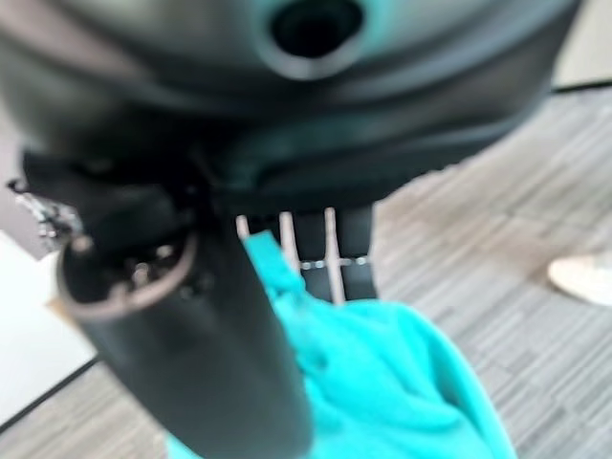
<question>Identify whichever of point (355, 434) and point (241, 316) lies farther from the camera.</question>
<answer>Point (355, 434).</answer>
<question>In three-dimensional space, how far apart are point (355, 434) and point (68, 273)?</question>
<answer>~3.7 inches.</answer>
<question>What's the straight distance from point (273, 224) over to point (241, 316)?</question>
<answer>~3.0 inches.</answer>
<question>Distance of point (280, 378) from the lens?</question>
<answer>~2.9 inches.</answer>
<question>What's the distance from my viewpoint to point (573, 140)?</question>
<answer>~38.1 inches.</answer>
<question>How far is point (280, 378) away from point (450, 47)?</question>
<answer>~3.1 inches.</answer>
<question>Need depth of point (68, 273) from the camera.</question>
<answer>~2.2 inches.</answer>
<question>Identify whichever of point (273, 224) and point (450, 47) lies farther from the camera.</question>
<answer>Point (273, 224).</answer>
